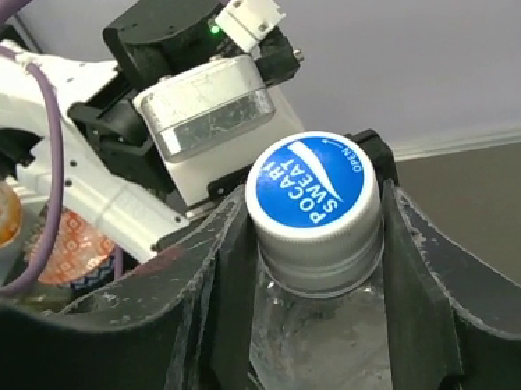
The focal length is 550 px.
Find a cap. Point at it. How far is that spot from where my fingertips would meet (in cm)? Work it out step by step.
Where the fingertips would meet: at (323, 198), depth ≈ 14.9 cm
Cap: at (311, 195), depth ≈ 12.2 cm
Forward = object depth - fingertip depth = 12.2 - 14.9 = -2.7 cm
Right of the fingertips ≈ -0.2 cm
Down from the fingertips ≈ -0.4 cm
Distance = √(forward² + right² + down²) = √((-2.7)² + (-0.2)² + (-0.4)²) = 2.7 cm
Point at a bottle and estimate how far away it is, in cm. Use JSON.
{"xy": [319, 355], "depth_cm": 14.5}
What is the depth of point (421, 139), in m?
0.85
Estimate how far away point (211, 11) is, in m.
0.26
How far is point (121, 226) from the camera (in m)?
0.51
